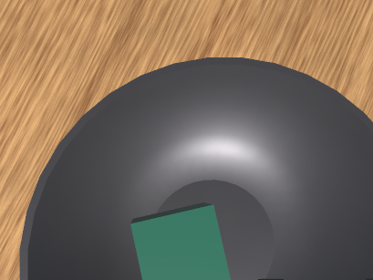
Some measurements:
Prompt: What's the camera depth reading for the bowl at <267, 193>? Reply in plain English.
Response: I'd say 23.6 centimetres.

Prompt: Please tell me whether the block at <181, 254> or the surface at <250, 265> is farther from the camera. Reply in plain English.
Response: My answer is the surface at <250, 265>.

Prompt: Straight-line distance, the bowl at <267, 193> to the block at <181, 254>? Reply in plain English.
Response: Close to 6.5 centimetres.

Prompt: Where along the depth axis is the surface at <43, 187>, counting from the camera? Reply in plain English.
Response: That's 17.5 centimetres.

Prompt: What distance separates the surface at <231, 73> from the surface at <43, 187>? Reply in plain English.
Response: That's roughly 8.9 centimetres.

Prompt: Which one is farther, camera-wise: the surface at <105, 117> or the surface at <341, 221>? Reply in plain English.
Response: It would be the surface at <341, 221>.

